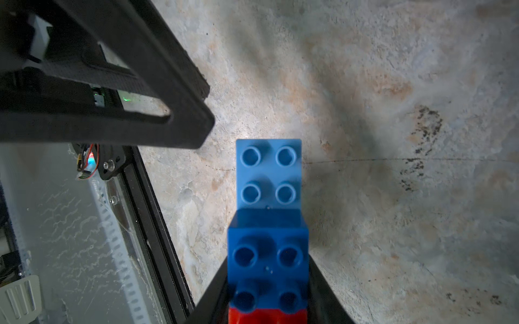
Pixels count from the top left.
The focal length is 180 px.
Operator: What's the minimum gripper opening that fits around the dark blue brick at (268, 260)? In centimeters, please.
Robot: That'd be about 3.2 centimeters.
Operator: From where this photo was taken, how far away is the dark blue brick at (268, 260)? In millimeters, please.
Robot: Depth: 72 millimeters.
